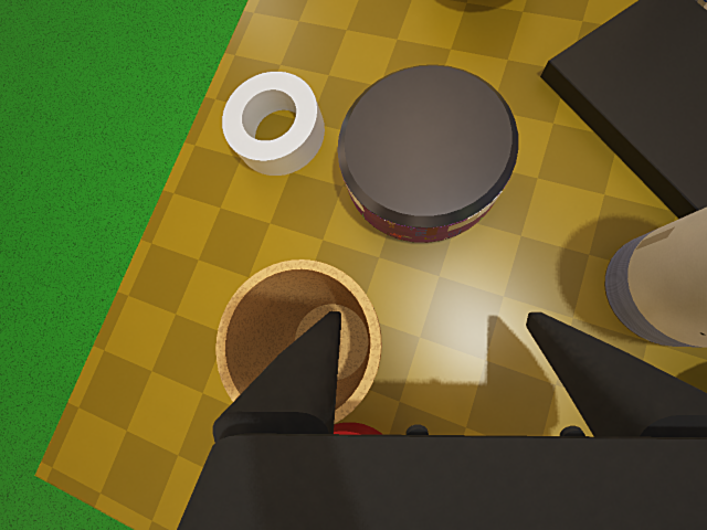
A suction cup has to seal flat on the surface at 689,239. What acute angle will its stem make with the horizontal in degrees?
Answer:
approx. 0 degrees
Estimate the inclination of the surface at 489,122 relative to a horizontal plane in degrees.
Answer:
approx. 0 degrees
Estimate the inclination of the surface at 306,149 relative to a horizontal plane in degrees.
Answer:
approx. 90 degrees
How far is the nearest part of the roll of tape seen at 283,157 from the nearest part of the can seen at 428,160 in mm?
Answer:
approx. 19 mm
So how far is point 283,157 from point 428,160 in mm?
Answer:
approx. 79 mm
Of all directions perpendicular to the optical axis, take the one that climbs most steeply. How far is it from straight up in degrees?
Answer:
approx. 76 degrees
